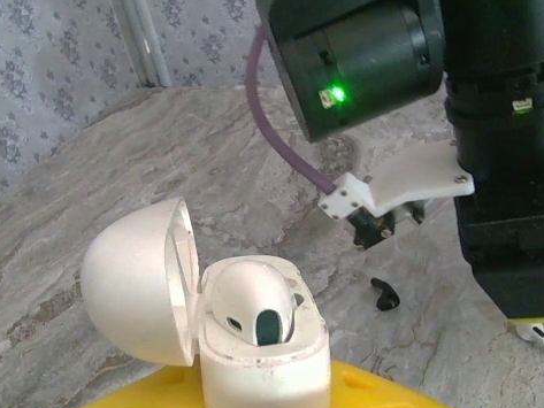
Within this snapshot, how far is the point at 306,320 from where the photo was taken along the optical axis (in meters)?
0.069

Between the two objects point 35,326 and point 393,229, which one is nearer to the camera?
point 393,229

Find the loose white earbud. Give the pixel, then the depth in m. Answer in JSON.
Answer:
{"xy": [543, 340], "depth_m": 0.276}

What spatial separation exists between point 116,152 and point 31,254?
0.193 meters

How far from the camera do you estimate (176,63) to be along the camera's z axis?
81.7 centimetres

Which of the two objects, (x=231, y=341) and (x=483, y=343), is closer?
(x=231, y=341)

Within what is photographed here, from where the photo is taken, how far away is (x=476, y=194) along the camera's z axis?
0.220 metres

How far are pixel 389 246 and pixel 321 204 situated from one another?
148 millimetres

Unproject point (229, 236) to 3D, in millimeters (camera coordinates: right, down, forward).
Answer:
(-39, 30, 413)

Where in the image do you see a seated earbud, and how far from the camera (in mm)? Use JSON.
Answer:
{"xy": [259, 312], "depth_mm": 65}

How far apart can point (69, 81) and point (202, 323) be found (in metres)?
0.701

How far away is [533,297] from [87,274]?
223 millimetres

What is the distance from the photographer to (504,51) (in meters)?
0.183

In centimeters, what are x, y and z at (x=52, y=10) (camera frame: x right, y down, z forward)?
(-31.3, -27.5, 63.8)

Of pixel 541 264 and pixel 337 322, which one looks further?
pixel 337 322

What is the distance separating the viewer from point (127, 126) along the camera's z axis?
647 mm

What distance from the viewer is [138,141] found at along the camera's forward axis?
602 millimetres

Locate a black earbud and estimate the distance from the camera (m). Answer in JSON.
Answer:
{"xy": [383, 294], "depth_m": 0.320}

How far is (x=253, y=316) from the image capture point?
0.065m

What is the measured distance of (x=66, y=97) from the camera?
669 mm

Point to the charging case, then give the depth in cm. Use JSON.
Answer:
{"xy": [259, 386], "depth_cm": 5.9}
